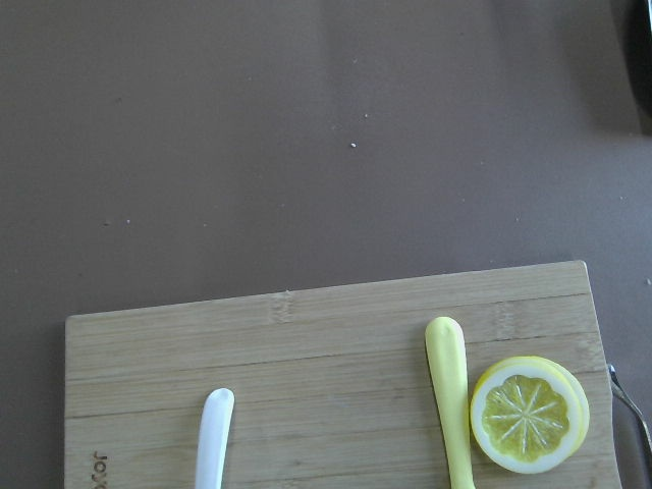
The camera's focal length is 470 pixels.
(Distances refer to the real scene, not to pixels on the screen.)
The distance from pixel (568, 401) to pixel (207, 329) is 21 cm.
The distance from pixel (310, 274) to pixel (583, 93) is 22 cm.
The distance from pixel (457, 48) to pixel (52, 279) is 33 cm.
